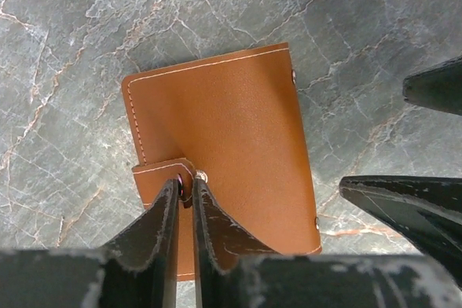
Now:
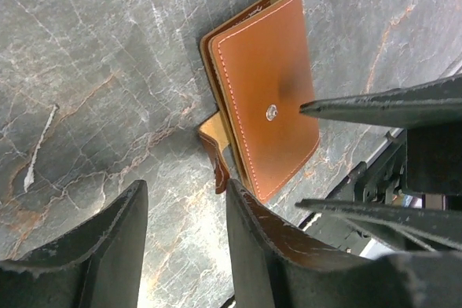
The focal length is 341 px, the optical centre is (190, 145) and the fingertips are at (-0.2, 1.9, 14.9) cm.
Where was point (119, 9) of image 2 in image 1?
[92, 140]
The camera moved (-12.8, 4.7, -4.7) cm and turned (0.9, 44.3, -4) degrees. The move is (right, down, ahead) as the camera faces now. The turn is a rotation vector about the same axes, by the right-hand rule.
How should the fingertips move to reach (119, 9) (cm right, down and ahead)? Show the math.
Match in image 1: (92, 140)
Lens distortion: small
Without the rotation = (92, 140) rotated by (-0.9, -44.3, 4) degrees = (-407, 115)
Parallax in x = -407 - 119 = -526 px
Pixels from centre = -407 - 190 = -597 px
Depth = (focal length · move right - pixels from centre · move ahead) / parallax = (341 · (-12.8) - (-597) · (-4.7)) / (-526) = (-4364.8 - 2805.9) / (-526) = -7170.7 / (-526) = 13.6 cm
Right of the camera = (x - centre x) · depth / focal length = (119 - 190) · 13.6 / 341 = -2.8 cm
Down from the camera = (y - centre y) · depth / focal length = (9 - 145) · 13.6 / 341 = -5.4 cm
From the fingertips = (right, down, depth) - fingertips = (-2.8, -5.4, 13.6) - (-0.2, 1.9, 14.9) = (-2.6, -7.3, -1.3) cm
Between the fingers? no
